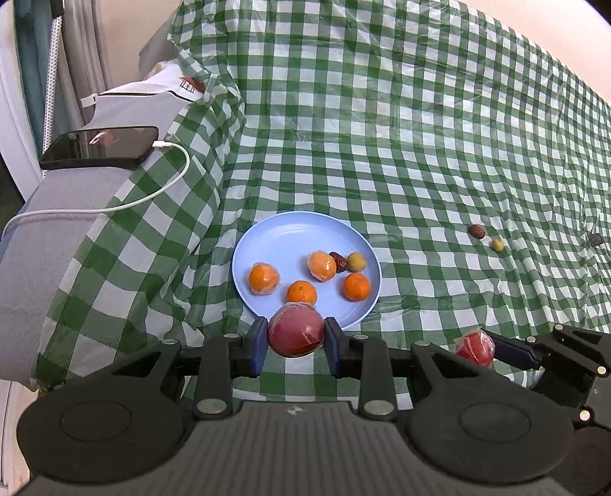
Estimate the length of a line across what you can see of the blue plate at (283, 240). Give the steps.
True size ≈ 20.1 cm
Edge pixels: (233, 257), (380, 278)
Apparent size = √((380 - 233)² + (278 - 257)²) = 148 px
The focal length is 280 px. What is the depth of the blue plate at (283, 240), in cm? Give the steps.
Depth = focal length · true size / apparent size = 280 · 20.1 / 148 = 38.0 cm
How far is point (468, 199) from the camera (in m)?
0.54
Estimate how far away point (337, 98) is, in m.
0.57
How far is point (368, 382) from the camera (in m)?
0.07
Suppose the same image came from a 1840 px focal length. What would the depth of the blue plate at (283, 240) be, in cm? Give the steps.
Depth = focal length · true size / apparent size = 1840 · 20.1 / 148 = 249.9 cm
